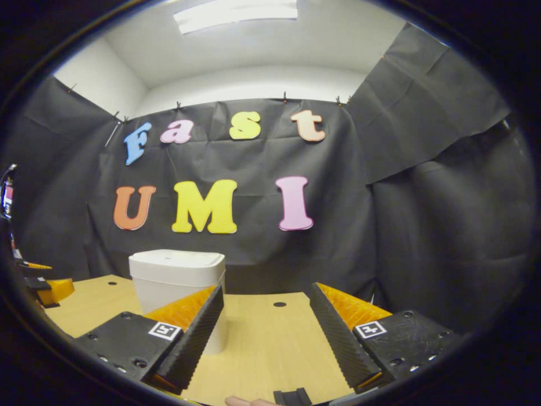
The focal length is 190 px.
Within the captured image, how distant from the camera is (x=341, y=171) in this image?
0.916 meters

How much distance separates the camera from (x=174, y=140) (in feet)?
3.256

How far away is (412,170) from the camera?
0.545m

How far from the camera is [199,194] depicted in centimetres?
90.9

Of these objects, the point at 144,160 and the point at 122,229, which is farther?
the point at 144,160

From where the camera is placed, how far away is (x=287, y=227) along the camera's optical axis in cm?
84.9

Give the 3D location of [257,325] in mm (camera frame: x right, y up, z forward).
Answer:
(-43, -474, 477)

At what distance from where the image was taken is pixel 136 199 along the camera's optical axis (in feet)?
2.853

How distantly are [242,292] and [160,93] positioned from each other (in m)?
2.074

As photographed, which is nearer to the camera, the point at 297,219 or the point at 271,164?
the point at 297,219

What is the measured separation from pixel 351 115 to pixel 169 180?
4.033ft

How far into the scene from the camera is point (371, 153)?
829 millimetres

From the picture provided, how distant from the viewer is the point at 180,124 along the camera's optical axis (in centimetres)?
102.9

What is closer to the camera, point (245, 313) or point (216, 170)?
point (245, 313)

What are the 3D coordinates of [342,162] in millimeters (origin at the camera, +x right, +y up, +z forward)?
(402, 261, 926)

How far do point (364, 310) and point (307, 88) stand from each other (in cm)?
158.1

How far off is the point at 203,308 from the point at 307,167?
2.987 feet
